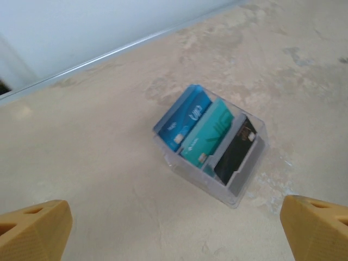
Moving straight along its axis, the tool tip reaches the level of the dark card at pixel (234,150) after 0.15 meters.
Relative to the jaws, the side-to-side position of the dark card at pixel (234,150) is 0.07 meters right.
